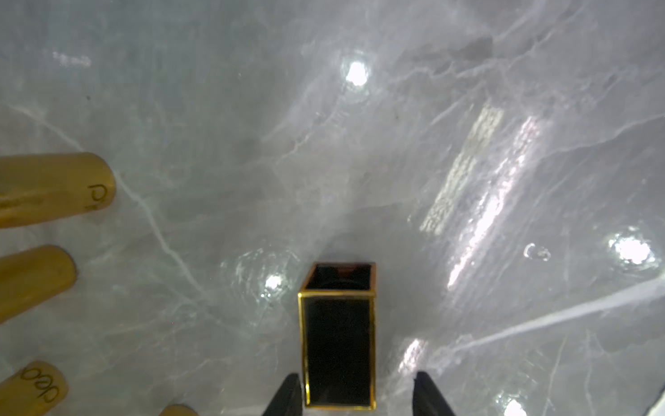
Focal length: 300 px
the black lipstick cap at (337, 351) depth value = 8.9 centimetres.
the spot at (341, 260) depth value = 10.7 centimetres.
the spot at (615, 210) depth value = 9.0 centimetres.
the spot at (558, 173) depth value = 9.1 centimetres.
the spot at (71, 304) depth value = 12.7 centimetres.
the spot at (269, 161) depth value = 10.4 centimetres.
